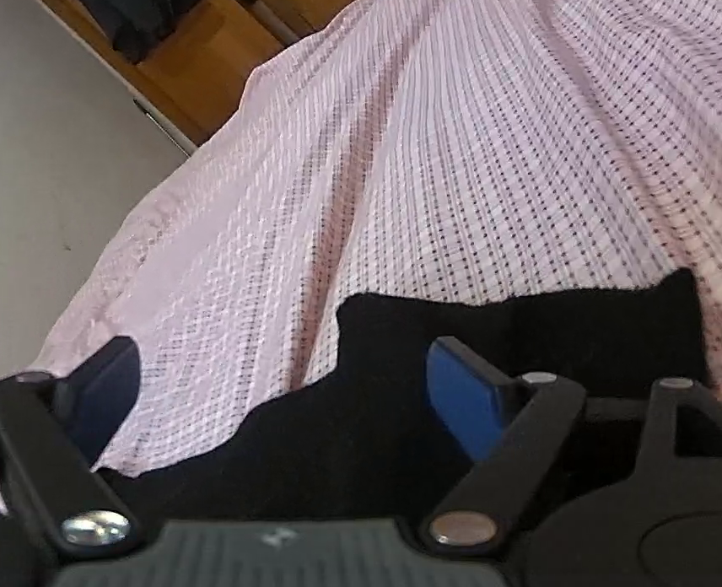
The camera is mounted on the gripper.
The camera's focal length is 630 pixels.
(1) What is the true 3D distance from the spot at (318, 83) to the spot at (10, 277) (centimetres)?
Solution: Around 209.8 centimetres
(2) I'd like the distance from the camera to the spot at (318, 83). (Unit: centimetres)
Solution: Around 86.2 centimetres
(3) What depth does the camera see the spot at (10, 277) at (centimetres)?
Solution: Around 238.2 centimetres
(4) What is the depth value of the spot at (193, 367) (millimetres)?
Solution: Around 478 millimetres
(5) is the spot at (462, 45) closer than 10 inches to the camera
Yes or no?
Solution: No
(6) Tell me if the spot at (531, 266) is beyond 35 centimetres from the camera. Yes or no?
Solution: No
